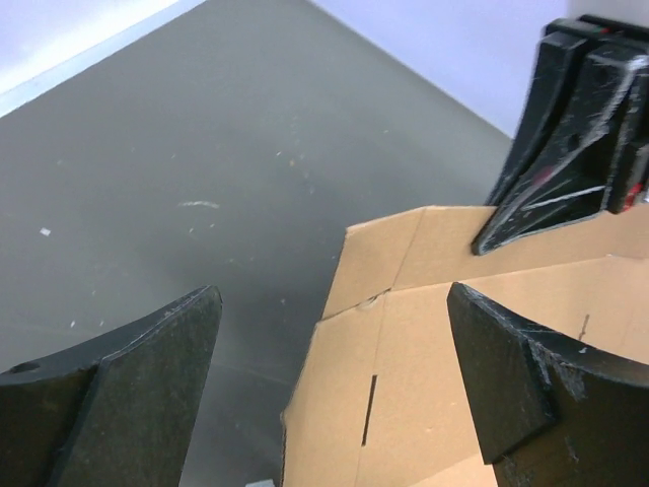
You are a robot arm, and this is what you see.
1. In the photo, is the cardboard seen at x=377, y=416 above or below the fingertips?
below
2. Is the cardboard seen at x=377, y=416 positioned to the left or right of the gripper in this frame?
right
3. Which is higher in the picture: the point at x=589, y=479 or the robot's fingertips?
the robot's fingertips
